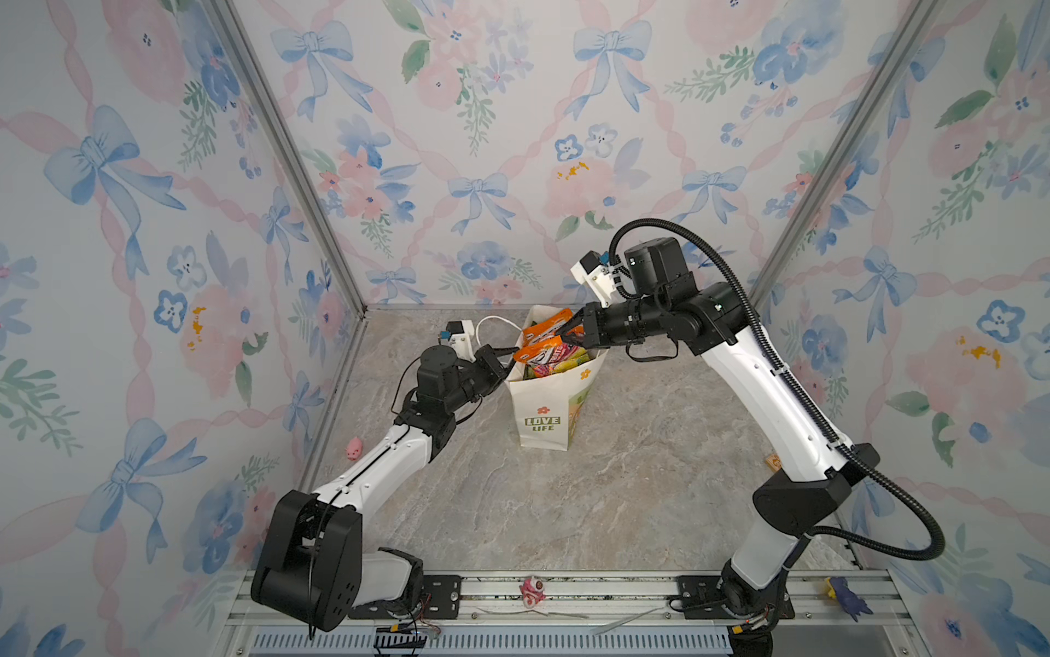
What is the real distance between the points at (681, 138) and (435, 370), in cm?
73.9
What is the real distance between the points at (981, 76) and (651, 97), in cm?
50.2
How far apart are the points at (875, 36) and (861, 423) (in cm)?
73.5
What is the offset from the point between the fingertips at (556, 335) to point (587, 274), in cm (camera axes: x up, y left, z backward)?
9.1, -4.3, 5.5
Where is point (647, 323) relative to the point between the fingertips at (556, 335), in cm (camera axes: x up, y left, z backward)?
1.2, -11.6, 11.7
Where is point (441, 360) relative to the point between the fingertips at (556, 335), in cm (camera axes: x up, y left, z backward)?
-4.0, 18.3, 3.4
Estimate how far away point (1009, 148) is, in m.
0.588
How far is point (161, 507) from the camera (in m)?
0.590
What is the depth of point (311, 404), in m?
1.009
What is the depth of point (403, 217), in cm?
103.7
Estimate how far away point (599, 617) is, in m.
0.742
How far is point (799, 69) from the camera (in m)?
0.791
